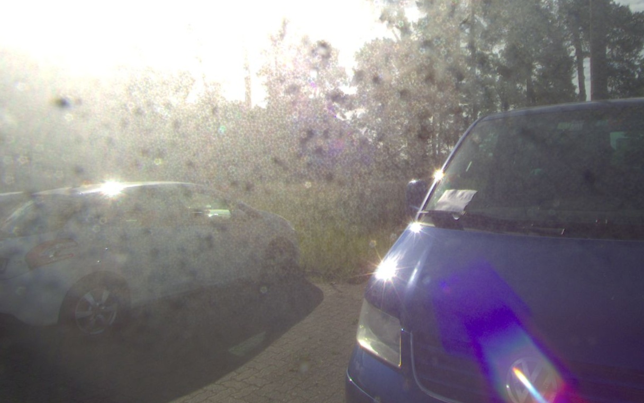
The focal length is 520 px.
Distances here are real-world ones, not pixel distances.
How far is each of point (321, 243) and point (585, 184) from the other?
18.6 ft

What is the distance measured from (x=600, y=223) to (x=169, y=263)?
190 inches

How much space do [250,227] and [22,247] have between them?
2.52 meters

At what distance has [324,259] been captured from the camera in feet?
25.0

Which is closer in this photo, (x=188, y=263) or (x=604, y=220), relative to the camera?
(x=604, y=220)

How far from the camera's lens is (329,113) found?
57987 millimetres

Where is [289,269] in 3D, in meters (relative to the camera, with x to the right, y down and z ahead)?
(-0.45, 0.92, 7.47)

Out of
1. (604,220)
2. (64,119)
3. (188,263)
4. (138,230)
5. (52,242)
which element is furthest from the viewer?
(64,119)

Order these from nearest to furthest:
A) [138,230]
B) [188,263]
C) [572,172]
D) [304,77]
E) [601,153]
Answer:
1. [572,172]
2. [601,153]
3. [138,230]
4. [188,263]
5. [304,77]

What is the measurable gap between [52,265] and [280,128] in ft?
199

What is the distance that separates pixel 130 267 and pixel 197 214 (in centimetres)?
99

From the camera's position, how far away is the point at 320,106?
62.9 meters

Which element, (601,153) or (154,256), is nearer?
(601,153)

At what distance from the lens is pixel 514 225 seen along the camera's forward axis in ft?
7.67

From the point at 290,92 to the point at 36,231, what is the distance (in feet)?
192

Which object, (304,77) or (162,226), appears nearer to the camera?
(162,226)

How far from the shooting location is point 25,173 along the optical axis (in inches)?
2855

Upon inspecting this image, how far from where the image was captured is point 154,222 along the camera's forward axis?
586 centimetres

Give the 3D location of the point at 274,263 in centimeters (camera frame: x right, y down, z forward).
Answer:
(-63, 81, 719)

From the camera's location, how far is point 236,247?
667 cm

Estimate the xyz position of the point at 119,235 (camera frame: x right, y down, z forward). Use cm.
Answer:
(-202, 32, 554)

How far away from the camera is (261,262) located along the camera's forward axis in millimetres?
7009

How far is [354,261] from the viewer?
25.5ft
